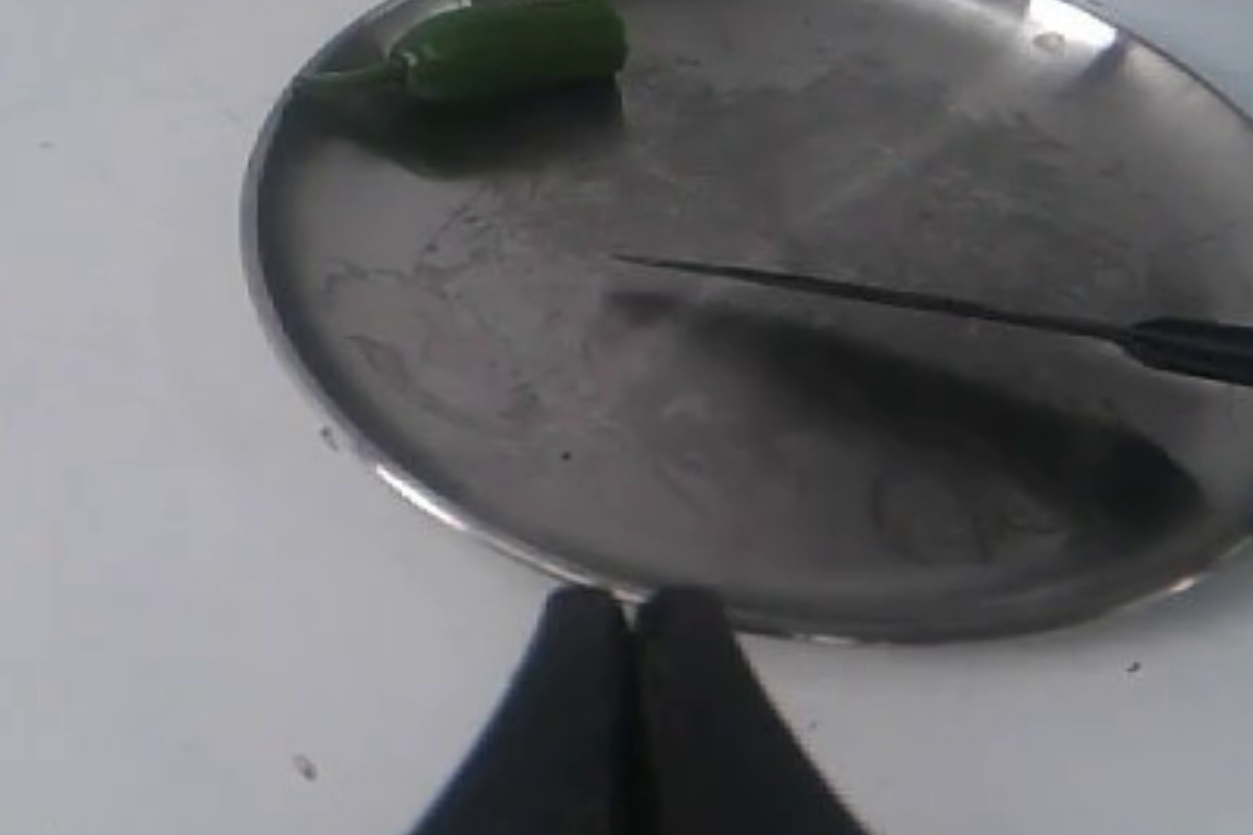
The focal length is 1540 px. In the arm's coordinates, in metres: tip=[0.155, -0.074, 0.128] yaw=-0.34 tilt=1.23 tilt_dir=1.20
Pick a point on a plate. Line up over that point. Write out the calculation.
Plate: pixel (868, 76)
Going straight down, the gripper lands: below the image
Error right in the image: about 0.083 m
Error up in the image: about 0.296 m
Image right, in the arm's axes = (cos(yaw), sin(yaw)) = (cos(-0.34), sin(-0.34)) = (0.943, -0.333)
Image up, in the arm's axes = (-sin(yaw), cos(yaw)) = (0.333, 0.943)
Move = error right * image right + error up * image up = 0.083 * (0.943, -0.333) + 0.296 * (0.333, 0.943) = (0.177, 0.251) m
Goal = tip + move = (0.155, -0.074) + (0.177, 0.251) = (0.332, 0.177) m
Distance to move = sqrt(0.177^2 + 0.251^2) = 0.307 m
Lined up before the move (within 0.02 m)? 0.307 >= 0.02, so no
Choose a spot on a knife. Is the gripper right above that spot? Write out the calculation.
Knife: pixel (1119, 334)
Going straight down, the gripper lands: below the image
Error right in the image: about 0.121 m
Error up in the image: about 0.182 m
Image right, in the arm's axes = (cos(yaw), sin(yaw)) = (cos(-0.34), sin(-0.34)) = (0.943, -0.333)
Image up, in the arm's axes = (-sin(yaw), cos(yaw)) = (0.333, 0.943)
Move = error right * image right + error up * image up = 0.121 * (0.943, -0.333) + 0.182 * (0.333, 0.943) = (0.175, 0.131) m
Goal = tip + move = (0.155, -0.074) + (0.175, 0.131) = (0.330, 0.057) m
Distance to move = sqrt(0.175^2 + 0.131^2) = 0.219 m
Lined up (within 0.02 m)? 0.219 >= 0.02, so no
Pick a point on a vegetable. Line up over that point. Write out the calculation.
Vegetable: pixel (507, 51)
Going straight down, the gripper lands: below the image
Error right in the image: about -0.017 m
Error up in the image: about 0.273 m
Image right, in the arm's axes = (cos(yaw), sin(yaw)) = (cos(-0.34), sin(-0.34)) = (0.943, -0.333)
Image up, in the arm's axes = (-sin(yaw), cos(yaw)) = (0.333, 0.943)
Move = error right * image right + error up * image up = -0.017 * (0.943, -0.333) + 0.273 * (0.333, 0.943) = (0.075, 0.263) m
Goal = tip + move = (0.155, -0.074) + (0.075, 0.263) = (0.230, 0.189) m
Distance to move = sqrt(0.075^2 + 0.263^2) = 0.273 m
Lined up before the move (within 0.02 m)? 0.273 >= 0.02, so no
